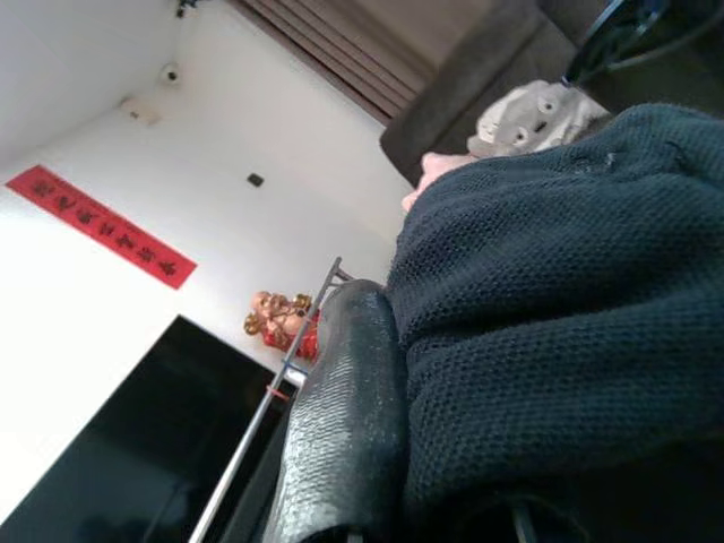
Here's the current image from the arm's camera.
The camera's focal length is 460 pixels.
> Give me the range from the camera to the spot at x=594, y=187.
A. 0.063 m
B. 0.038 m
A
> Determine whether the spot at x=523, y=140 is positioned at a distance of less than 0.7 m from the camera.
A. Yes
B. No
B
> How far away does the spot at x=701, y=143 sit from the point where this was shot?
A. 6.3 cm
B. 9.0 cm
A
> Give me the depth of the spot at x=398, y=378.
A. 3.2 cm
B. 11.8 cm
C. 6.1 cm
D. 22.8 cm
C
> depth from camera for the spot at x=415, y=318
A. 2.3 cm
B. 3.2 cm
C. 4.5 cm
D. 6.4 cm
D
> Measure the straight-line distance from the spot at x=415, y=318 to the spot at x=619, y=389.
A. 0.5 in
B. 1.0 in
B
